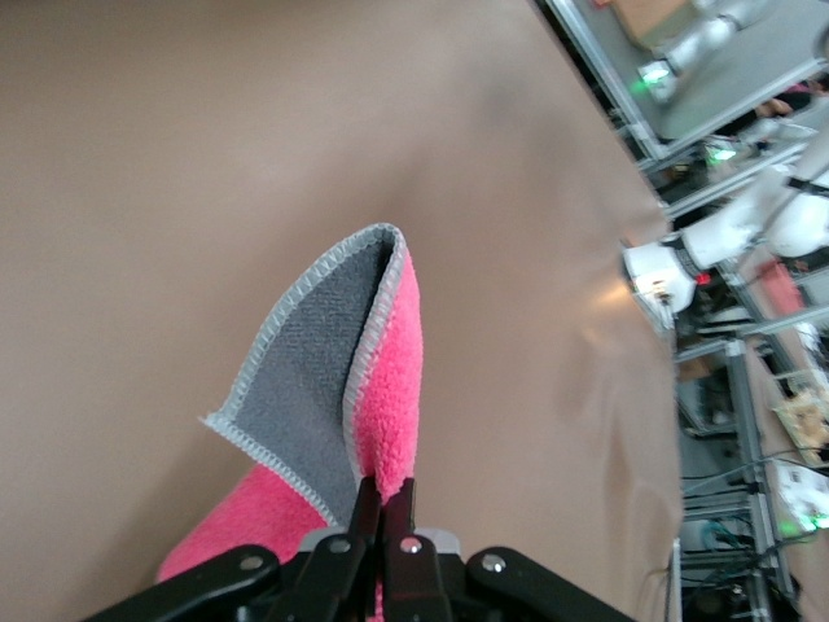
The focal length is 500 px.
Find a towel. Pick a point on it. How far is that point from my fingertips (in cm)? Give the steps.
Where the fingertips would meet: pixel (387, 506), depth ≈ 16.4 cm
Towel: pixel (320, 407), depth ≈ 17.1 cm
Ahead = object depth - fingertip depth = 17.1 - 16.4 = 0.7 cm
Right of the fingertips ≈ -2.3 cm
Down from the fingertips ≈ -3.1 cm
Total distance = √(ahead² + right² + down²) = √(0.7² + (-2.3)² + (-3.1)²) = 3.9 cm
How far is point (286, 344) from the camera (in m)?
0.167
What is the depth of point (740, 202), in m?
1.136
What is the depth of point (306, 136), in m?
0.607
